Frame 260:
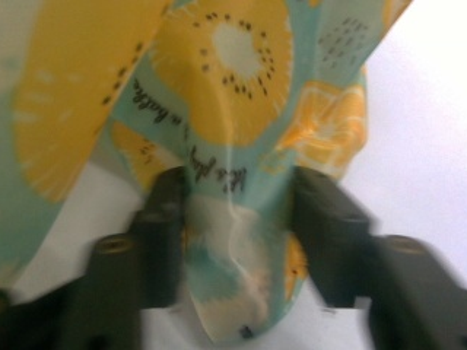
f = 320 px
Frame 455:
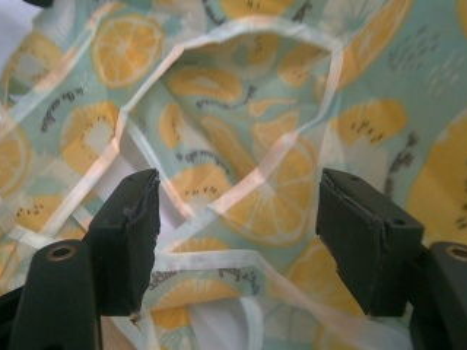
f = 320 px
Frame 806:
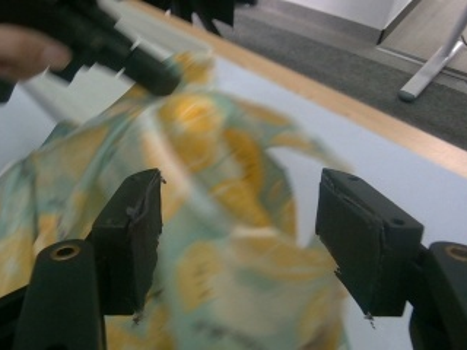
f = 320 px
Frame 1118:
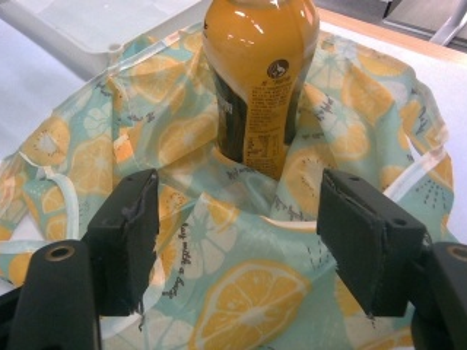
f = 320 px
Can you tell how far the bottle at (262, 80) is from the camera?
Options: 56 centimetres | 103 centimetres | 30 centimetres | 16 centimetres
16 centimetres
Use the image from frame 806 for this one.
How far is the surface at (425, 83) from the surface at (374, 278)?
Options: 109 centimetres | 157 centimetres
157 centimetres
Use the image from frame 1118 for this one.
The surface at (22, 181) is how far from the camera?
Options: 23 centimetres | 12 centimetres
23 centimetres
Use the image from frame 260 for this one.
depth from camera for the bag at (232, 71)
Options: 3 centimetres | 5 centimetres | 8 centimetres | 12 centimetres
8 centimetres
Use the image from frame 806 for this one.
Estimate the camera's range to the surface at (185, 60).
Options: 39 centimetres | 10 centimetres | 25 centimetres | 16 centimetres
25 centimetres
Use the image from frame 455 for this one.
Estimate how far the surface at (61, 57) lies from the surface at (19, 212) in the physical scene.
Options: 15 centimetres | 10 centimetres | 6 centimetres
10 centimetres
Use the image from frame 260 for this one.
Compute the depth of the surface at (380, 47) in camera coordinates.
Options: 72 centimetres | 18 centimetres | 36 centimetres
18 centimetres
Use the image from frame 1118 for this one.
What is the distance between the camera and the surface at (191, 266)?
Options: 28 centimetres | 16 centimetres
16 centimetres
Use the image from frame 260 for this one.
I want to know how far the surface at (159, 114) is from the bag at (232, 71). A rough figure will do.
3 centimetres
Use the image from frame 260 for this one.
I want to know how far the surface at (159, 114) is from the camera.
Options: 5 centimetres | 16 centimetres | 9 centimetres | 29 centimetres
9 centimetres
